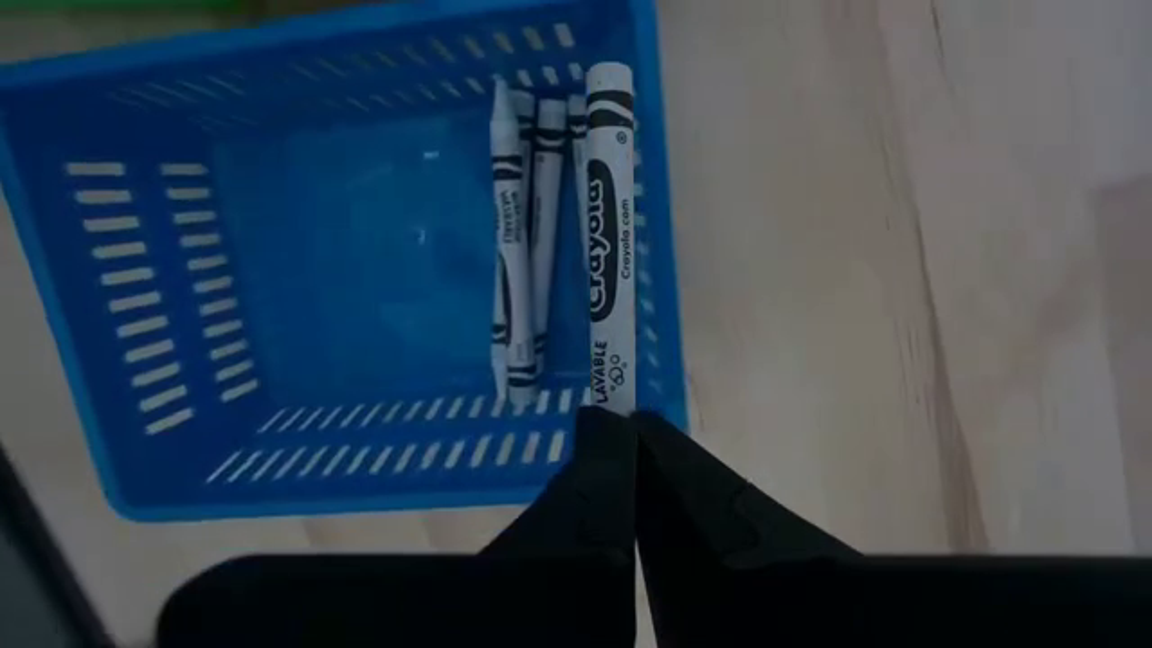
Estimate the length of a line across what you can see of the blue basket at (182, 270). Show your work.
True span ≈ 14.9 cm
Edges: (39, 286), (674, 236)
Span in pixels = √((674 − 39)² + (286 − 236)²) = 637 px
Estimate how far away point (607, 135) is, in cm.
10.9
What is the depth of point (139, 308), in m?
0.157
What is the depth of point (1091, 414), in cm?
17.8
